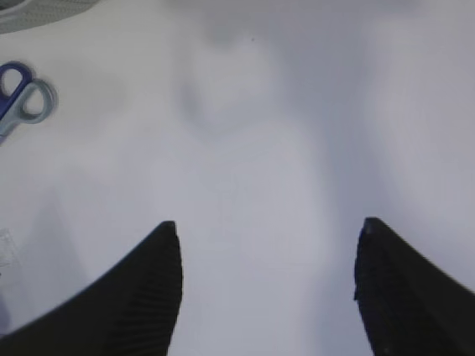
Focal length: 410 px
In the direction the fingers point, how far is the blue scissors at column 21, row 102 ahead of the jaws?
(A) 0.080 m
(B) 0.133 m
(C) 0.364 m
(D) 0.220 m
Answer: (D) 0.220 m
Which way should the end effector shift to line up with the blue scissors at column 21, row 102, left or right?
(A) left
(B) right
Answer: (A) left
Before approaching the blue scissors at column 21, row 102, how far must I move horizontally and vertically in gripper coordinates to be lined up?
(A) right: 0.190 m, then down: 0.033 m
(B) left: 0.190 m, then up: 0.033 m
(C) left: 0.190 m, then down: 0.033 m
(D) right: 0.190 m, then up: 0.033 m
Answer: (C) left: 0.190 m, then down: 0.033 m
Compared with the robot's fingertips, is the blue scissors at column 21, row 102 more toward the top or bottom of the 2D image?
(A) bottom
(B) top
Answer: (B) top
